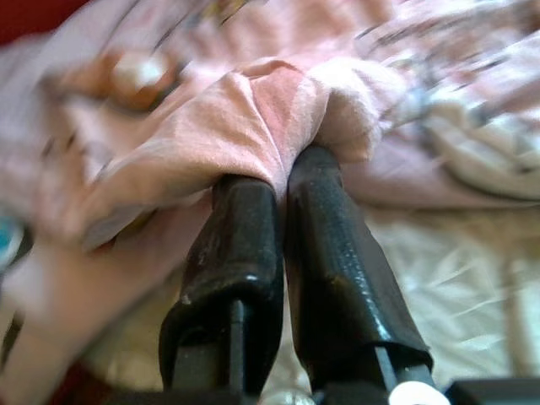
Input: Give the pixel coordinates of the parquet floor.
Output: not in the image
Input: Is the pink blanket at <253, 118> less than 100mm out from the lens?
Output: yes
